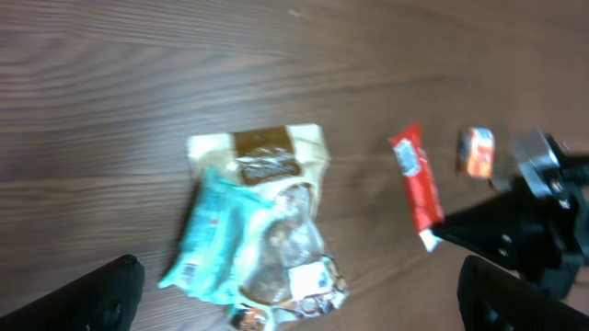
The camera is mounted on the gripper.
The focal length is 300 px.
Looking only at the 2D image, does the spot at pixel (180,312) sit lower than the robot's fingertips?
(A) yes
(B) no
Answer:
(A)
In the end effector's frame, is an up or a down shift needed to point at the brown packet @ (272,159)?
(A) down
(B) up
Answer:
(A)
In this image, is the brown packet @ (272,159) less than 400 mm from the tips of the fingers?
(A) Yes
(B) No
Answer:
(A)
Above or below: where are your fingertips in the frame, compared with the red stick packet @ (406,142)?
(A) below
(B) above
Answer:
(A)
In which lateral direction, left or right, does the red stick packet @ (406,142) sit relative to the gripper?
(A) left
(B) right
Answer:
(B)
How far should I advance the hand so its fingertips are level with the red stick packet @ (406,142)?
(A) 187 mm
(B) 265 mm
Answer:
(A)
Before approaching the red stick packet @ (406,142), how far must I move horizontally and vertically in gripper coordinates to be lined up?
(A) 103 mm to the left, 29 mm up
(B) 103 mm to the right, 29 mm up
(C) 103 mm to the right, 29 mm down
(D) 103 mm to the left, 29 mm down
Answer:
(C)
